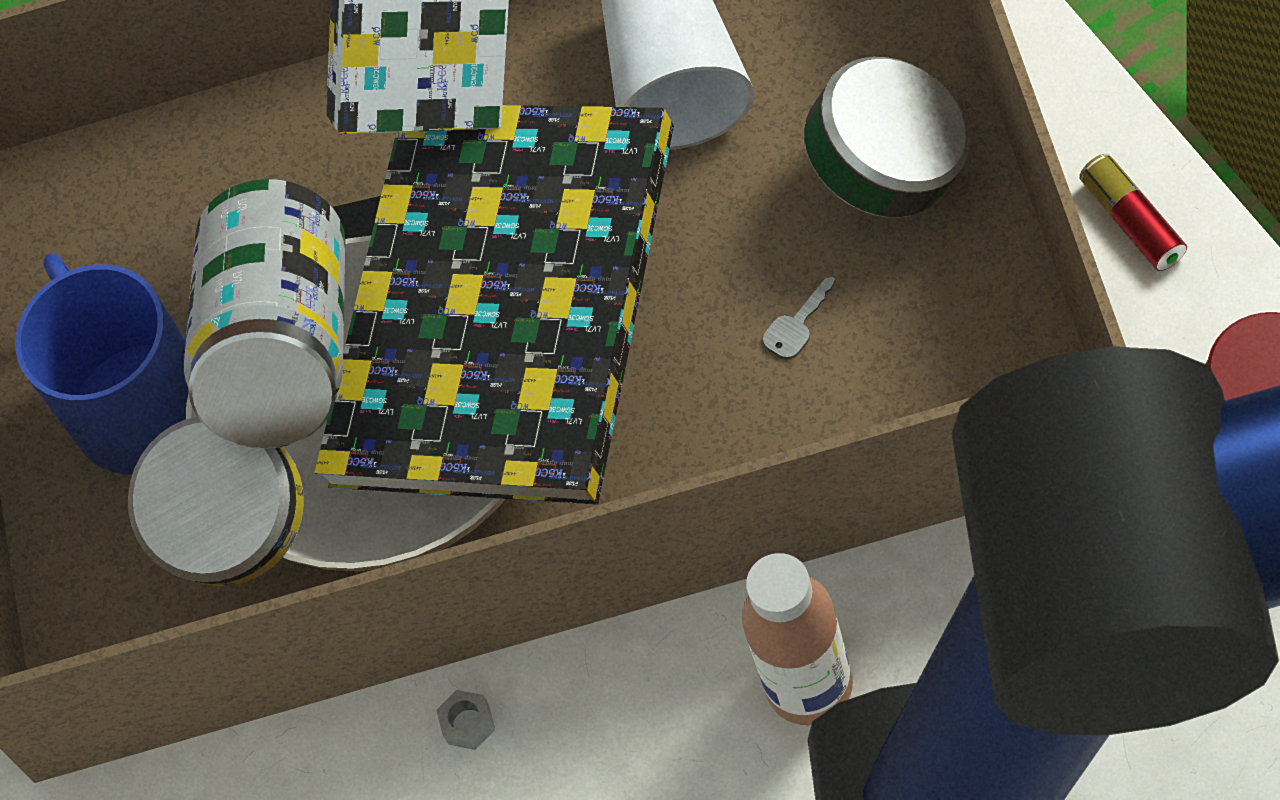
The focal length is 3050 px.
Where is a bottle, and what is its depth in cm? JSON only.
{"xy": [795, 639], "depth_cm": 145.9}
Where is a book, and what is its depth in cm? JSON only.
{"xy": [499, 306], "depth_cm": 158.1}
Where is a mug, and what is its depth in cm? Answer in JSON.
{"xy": [98, 352], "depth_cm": 169.6}
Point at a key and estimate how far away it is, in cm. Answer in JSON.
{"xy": [795, 326], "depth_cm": 164.6}
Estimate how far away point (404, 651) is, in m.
1.571
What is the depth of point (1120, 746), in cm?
151.8
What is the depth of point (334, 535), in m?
1.624
